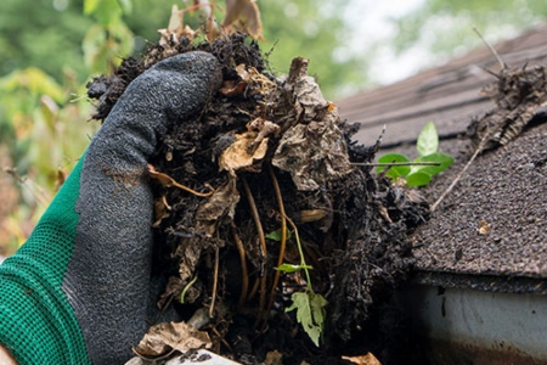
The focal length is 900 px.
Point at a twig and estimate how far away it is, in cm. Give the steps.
Location: (282, 237)
Opposite edges: (263, 329), (272, 168)
Apparent size = sqrt((272 - 263)^2 + (329 - 168)^2) = 161 px
Physical size: about 7.4 cm
Distance = focal length * physical size / apparent size = 900 * 7.4 / 161 = 41.4 cm
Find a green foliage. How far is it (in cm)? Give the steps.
Location: (306, 297)
Opposite edges: (291, 222), (317, 346)
Apparent size = sqrt((317 - 291)^2 + (346 - 222)^2) = 127 px
Physical size: about 5.8 cm
Distance = focal length * physical size / apparent size = 900 * 5.8 / 127 = 41.1 cm
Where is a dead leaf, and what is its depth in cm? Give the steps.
Location: (313, 153)
Opposite edges: (277, 167), (344, 141)
Apparent size = sqrt((344 - 277)^2 + (167 - 141)^2) = 72 px
Physical size: about 3.3 cm
Distance = focal length * physical size / apparent size = 900 * 3.3 / 72 = 41.2 cm
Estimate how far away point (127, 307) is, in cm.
41.1
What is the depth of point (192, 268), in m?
0.41
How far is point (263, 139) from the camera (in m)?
0.41
